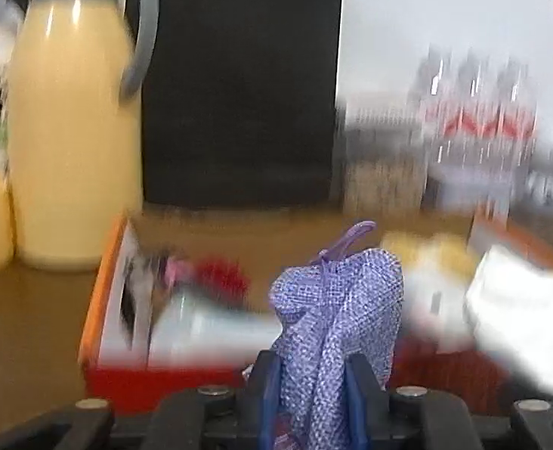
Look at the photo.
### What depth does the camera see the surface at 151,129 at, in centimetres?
64.3 centimetres

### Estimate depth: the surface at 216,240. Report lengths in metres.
0.478 metres

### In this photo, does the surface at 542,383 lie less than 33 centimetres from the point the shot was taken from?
yes

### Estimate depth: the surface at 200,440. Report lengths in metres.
0.085 metres

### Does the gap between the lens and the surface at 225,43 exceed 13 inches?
yes

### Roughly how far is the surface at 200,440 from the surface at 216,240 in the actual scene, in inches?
15.6 inches

